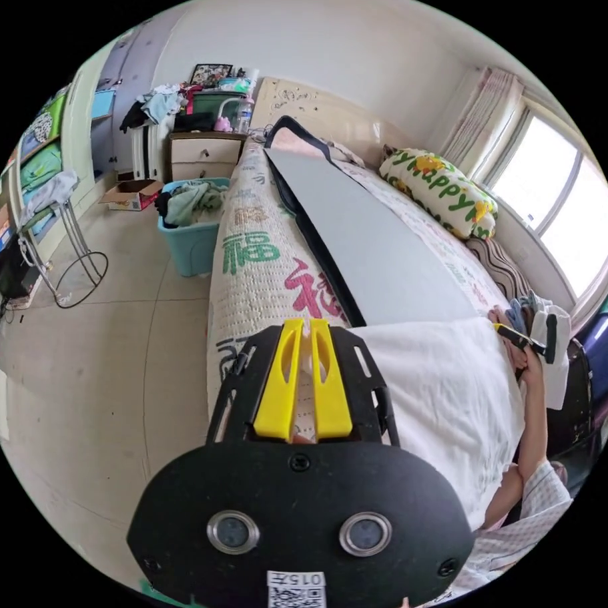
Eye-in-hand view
What's the camera depth reading for the spot at (377, 237)?

449 mm

Looking at this photo, what's the depth of the spot at (394, 227)?

563 mm

Say the depth of the spot at (161, 400).

486 mm

What is the depth value of the spot at (314, 286)?

282 mm

Of the two, the spot at (227, 161) and the spot at (199, 227), which is closest to the camera?

The spot at (199, 227)

Guess how far the spot at (354, 211) is from the lens.

521 mm

